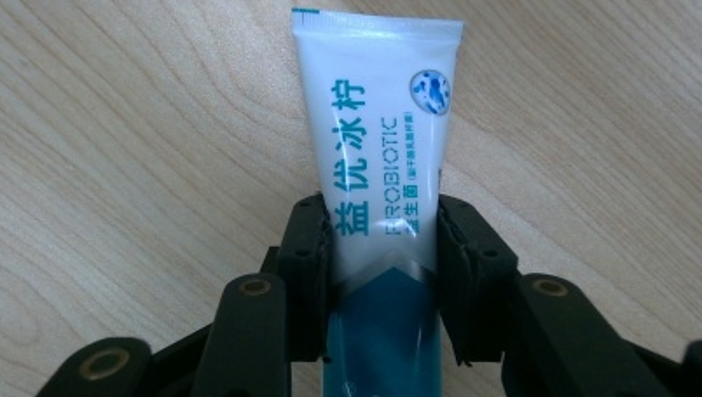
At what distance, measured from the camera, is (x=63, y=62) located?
0.108 meters

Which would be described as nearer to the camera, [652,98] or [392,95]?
[392,95]

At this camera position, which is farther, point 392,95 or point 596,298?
point 596,298

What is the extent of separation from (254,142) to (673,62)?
12.6 centimetres

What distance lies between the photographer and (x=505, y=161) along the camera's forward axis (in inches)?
4.40

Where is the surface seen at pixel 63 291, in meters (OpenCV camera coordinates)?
(-0.084, 0.027, 0.109)

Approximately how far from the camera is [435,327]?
0.271 ft

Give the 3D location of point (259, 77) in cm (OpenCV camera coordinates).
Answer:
(-2.6, -3.5, 10.9)

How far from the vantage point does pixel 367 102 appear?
8.2 cm

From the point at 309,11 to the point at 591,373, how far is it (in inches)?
3.22

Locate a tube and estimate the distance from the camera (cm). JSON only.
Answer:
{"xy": [379, 149], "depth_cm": 8.2}

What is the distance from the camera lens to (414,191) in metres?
0.083

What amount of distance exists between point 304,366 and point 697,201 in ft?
0.409

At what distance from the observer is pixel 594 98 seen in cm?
11.2

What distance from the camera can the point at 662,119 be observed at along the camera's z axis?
113 mm

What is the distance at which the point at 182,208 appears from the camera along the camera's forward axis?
0.359 ft

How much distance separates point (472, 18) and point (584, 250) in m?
0.076
